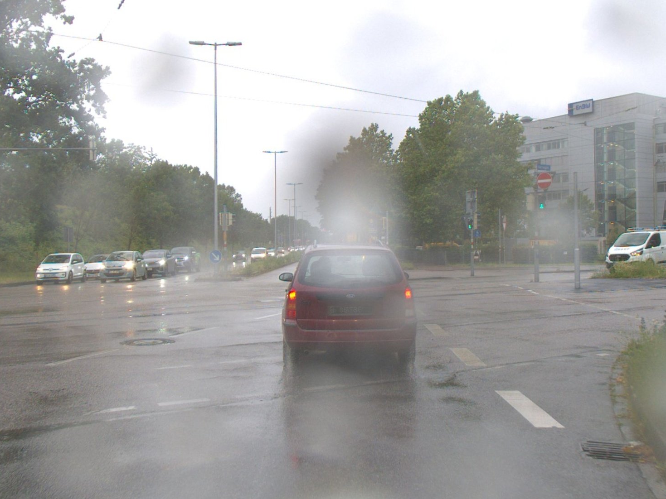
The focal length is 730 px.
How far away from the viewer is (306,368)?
26.8 ft

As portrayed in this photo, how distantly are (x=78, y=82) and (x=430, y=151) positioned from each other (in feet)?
122

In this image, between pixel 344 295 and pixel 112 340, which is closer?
pixel 344 295

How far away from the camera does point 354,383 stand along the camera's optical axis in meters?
8.12

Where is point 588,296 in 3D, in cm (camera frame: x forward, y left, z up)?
(1937, -675, -119)

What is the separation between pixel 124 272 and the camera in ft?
118

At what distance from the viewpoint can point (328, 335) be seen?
824 centimetres

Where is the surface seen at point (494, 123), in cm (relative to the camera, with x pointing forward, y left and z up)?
(6924, -1528, 1139)

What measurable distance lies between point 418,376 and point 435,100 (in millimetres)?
67318

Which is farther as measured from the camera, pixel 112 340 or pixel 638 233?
pixel 638 233

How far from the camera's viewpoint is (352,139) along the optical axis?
2943 inches

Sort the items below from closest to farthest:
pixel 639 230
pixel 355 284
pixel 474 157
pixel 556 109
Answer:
pixel 355 284 → pixel 556 109 → pixel 639 230 → pixel 474 157

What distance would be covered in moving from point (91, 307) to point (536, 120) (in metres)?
17.1

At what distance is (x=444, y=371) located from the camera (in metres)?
8.30

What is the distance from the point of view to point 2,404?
7.30 metres

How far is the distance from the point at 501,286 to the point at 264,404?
1748cm

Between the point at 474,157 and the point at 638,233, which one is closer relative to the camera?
the point at 638,233

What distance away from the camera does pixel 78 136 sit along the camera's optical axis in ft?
160

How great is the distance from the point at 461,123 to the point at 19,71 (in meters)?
38.2

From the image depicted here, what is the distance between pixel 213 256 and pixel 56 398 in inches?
1016

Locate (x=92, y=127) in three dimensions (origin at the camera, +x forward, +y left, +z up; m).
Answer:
(50.60, 16.68, 8.10)

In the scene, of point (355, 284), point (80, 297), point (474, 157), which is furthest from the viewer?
point (474, 157)

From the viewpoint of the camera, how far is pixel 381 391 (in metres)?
7.86
